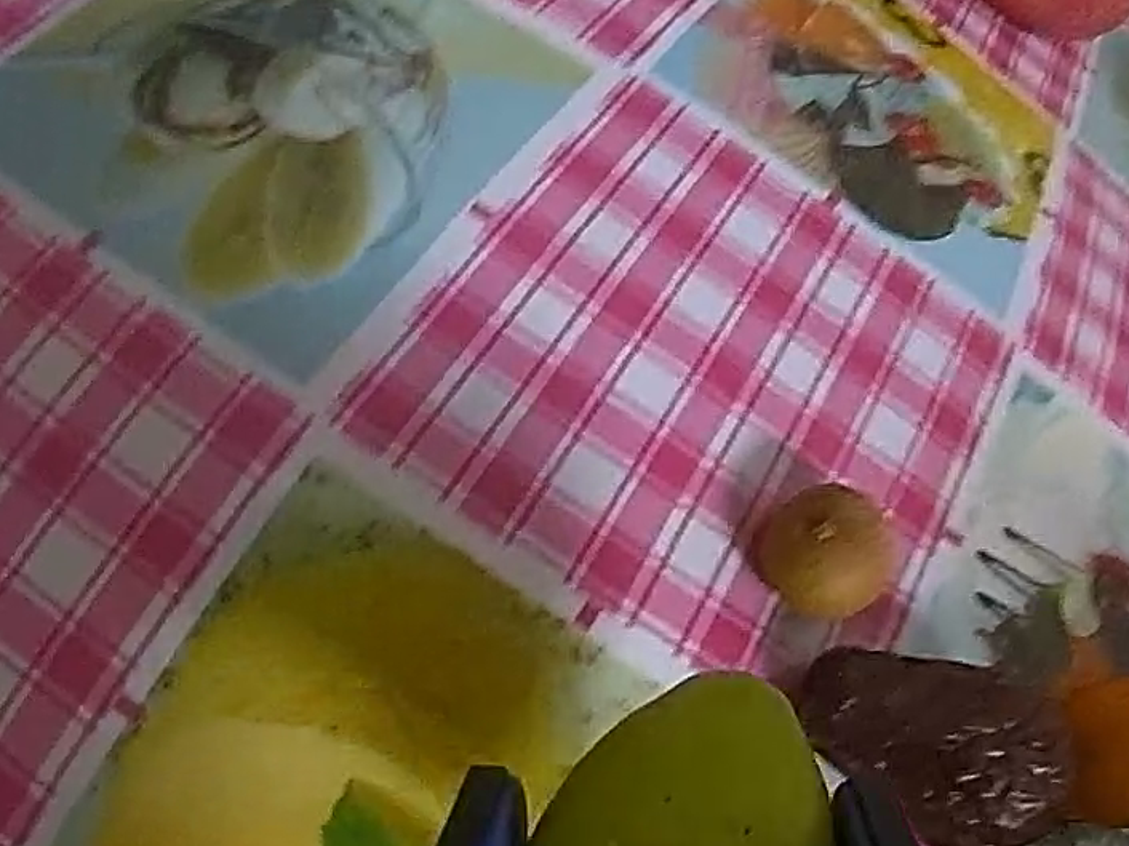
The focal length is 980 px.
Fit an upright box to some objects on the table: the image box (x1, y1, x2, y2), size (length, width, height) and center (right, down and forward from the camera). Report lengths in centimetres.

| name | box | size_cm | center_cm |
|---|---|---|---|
| small brown round fruit | [753, 483, 900, 621] | [2.5, 2.1, 2.0] | [4.8, 2.6, 18.4] |

